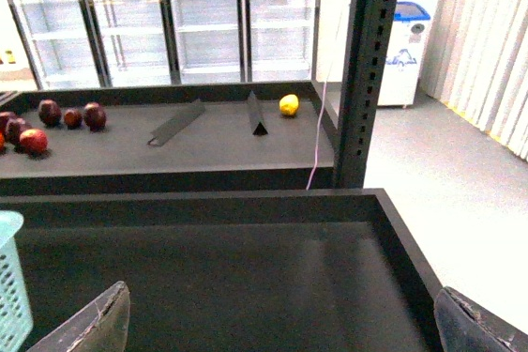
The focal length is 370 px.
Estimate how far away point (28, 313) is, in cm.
55.6
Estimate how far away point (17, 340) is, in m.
0.533
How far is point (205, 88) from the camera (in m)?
1.444
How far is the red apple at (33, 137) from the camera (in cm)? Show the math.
Physical size ≈ 7.4 cm
Endpoints: (33, 129), (33, 153)
Apparent size = 153 - 129 = 24 px
Distance from the camera = focal length × physical size / apparent size = 370 × 7.4 / 24 = 114.1 cm
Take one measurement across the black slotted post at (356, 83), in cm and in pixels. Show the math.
Physical size ≈ 6.6 cm
Endpoints: (343, 81), (379, 88)
Apparent size = √((379 - 343)² + (88 - 81)²) = 37 px
